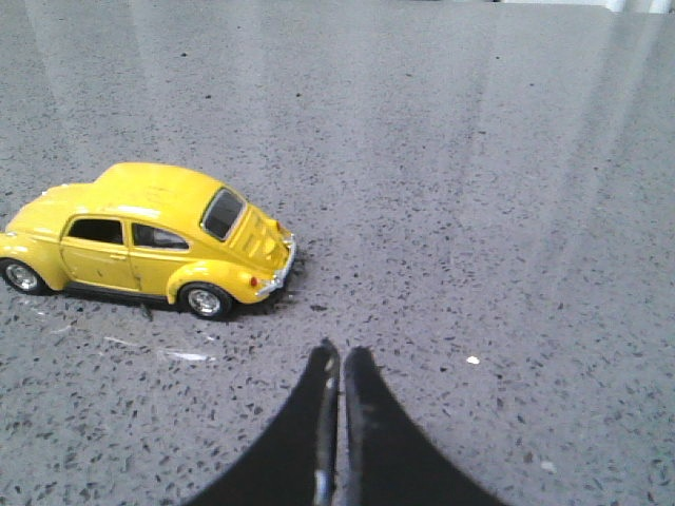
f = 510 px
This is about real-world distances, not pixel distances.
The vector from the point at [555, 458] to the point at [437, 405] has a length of 1.4 inches.
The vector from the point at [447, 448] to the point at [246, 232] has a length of 4.9 inches.
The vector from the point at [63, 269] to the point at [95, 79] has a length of 9.1 inches.
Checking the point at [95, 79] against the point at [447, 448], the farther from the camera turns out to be the point at [95, 79].
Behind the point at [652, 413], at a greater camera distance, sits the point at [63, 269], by 1.1 inches.
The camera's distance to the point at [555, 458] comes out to 5.8 inches.
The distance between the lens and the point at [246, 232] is 7.2 inches.
